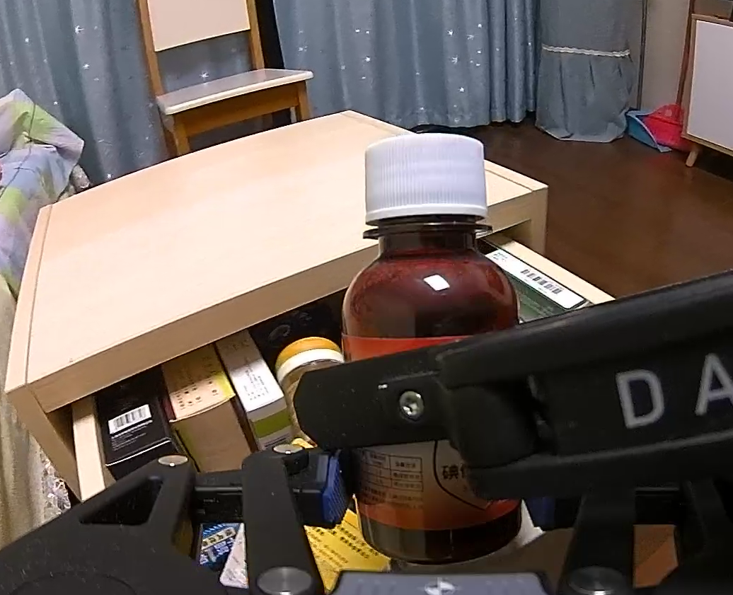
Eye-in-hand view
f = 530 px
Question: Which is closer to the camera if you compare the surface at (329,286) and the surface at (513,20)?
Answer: the surface at (329,286)

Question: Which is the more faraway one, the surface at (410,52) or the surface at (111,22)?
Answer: the surface at (410,52)

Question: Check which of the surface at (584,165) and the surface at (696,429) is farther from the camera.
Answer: the surface at (584,165)

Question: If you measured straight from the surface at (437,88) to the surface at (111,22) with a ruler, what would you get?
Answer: 1.22 metres

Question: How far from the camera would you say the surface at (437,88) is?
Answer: 1.93 metres

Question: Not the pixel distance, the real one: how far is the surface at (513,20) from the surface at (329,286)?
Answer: 1.93 metres

